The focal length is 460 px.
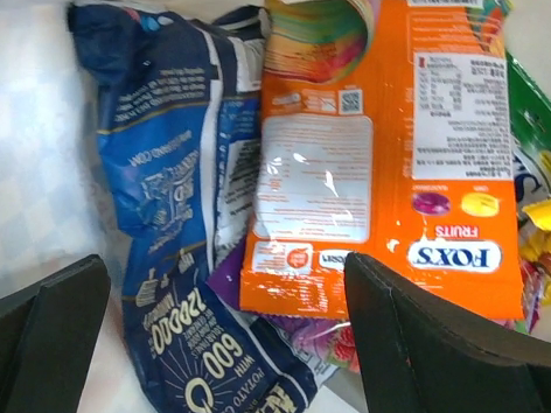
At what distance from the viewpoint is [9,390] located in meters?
0.084

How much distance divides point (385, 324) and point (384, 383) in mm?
14

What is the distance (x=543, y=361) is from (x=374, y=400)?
6.6cm

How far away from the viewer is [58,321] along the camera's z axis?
0.107 meters

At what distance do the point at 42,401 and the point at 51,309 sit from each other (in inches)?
0.79

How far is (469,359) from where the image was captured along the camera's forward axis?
71 mm

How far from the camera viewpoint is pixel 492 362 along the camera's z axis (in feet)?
0.214

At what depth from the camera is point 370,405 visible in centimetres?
12.4

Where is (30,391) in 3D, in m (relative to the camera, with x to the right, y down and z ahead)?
(-0.051, 0.039, 0.092)

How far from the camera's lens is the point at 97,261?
13.6 centimetres

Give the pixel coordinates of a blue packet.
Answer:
(173, 212)

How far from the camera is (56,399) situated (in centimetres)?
10.5

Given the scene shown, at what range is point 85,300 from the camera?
0.410 ft

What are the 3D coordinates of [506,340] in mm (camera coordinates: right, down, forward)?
(40, 23, 81)

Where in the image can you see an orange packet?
(383, 155)
